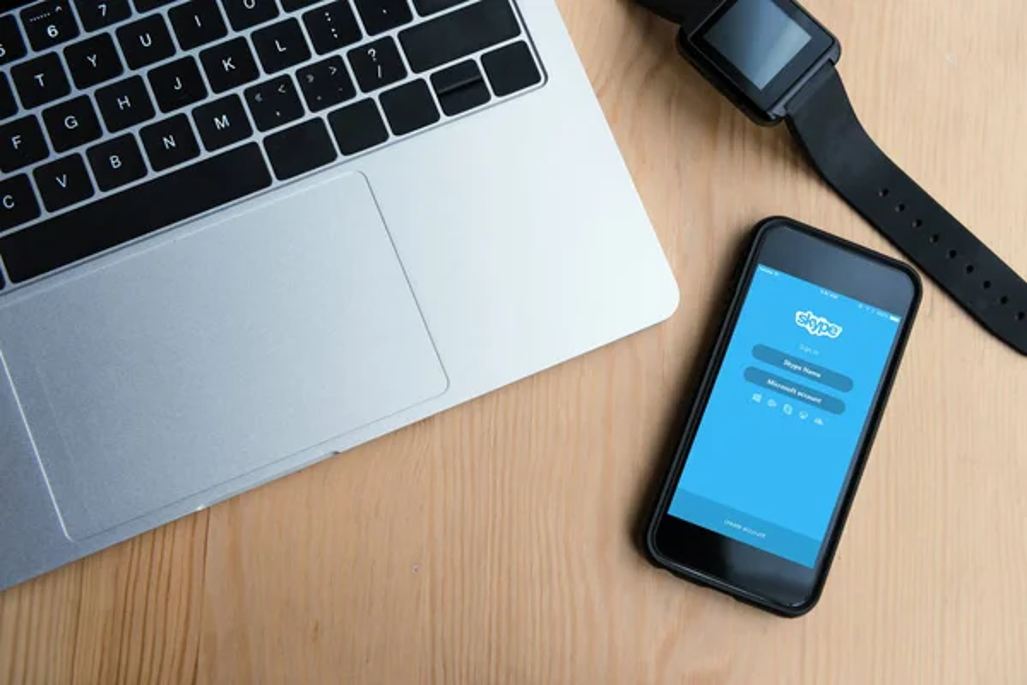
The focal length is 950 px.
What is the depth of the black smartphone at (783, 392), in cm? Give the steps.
Opposite edges: (845, 239), (715, 590)
True span parallel to the image plane ≈ 19.4 cm
Span in the image = √((845 − 715)² + (590 − 239)²) = 374 px
Depth = focal length × true span / span in the image = 950 × 19.4 / 374 = 49.3 cm
